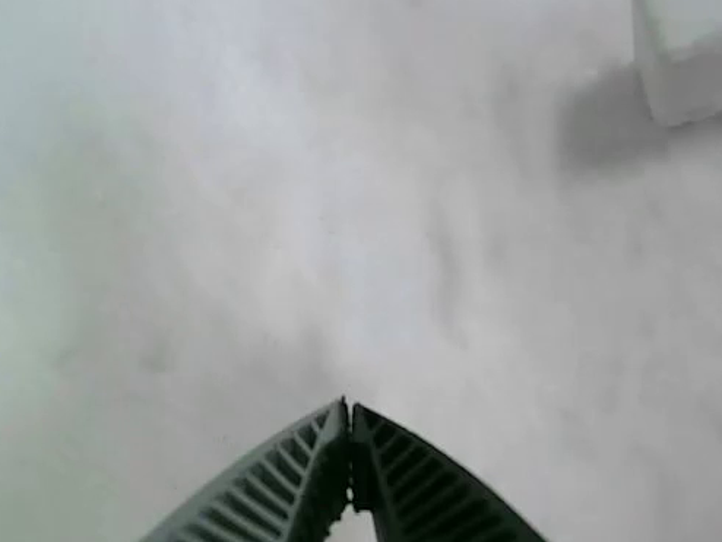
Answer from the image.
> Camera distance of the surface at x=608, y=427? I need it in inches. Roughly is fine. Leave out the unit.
6
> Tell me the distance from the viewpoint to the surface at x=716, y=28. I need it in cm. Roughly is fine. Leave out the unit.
12
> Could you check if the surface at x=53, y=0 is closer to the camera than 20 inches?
yes
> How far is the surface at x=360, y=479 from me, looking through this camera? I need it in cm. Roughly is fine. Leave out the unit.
12
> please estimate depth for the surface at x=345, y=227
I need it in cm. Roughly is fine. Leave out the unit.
16
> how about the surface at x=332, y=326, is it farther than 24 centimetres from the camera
no
